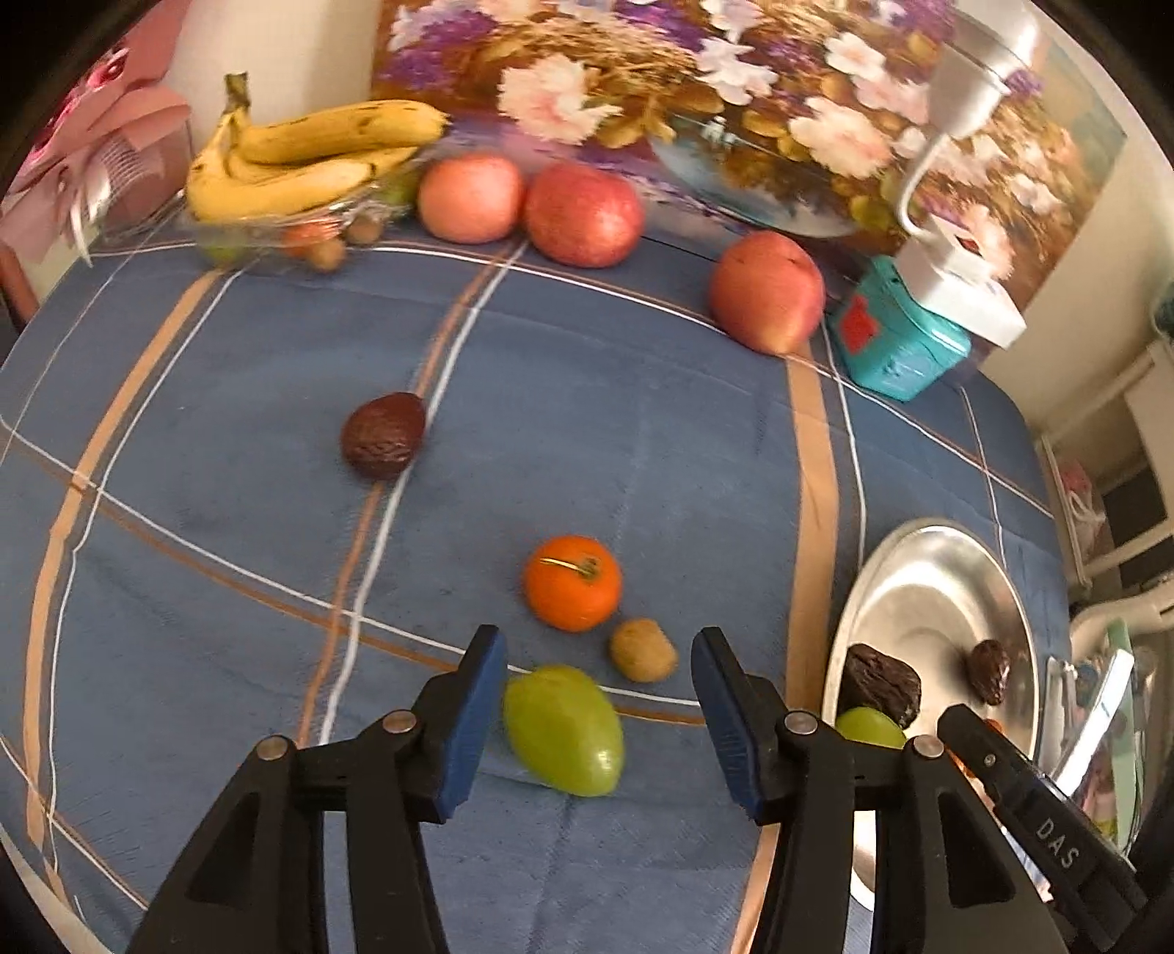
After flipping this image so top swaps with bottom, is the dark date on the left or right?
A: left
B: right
A

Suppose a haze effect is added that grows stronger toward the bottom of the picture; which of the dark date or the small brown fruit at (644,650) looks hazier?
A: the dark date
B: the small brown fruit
B

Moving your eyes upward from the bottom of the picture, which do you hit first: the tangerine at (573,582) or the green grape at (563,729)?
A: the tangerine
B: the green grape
B

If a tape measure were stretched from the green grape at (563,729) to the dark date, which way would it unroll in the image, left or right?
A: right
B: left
B

